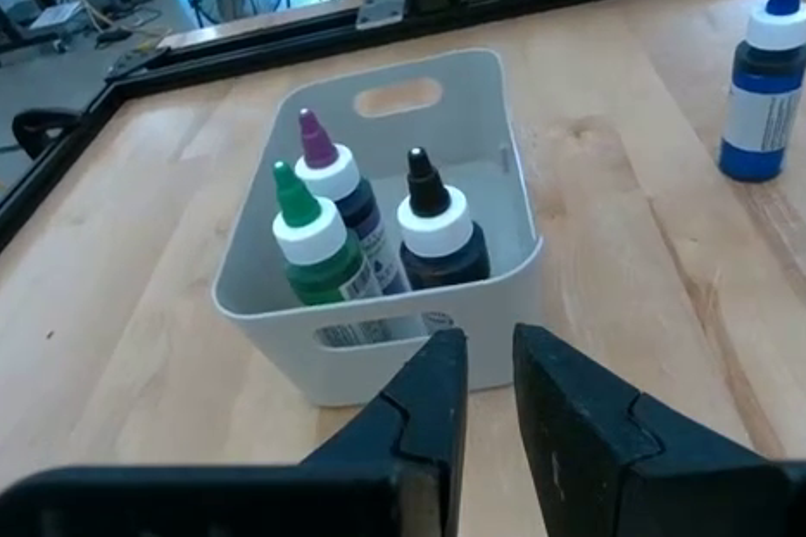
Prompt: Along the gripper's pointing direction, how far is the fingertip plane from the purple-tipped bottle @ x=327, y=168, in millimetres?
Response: 139 millimetres

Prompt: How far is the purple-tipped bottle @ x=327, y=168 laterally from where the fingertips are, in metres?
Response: 0.056 metres left

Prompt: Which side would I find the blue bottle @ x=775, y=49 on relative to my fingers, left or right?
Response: Right

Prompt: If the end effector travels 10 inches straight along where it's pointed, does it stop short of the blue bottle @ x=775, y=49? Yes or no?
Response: No

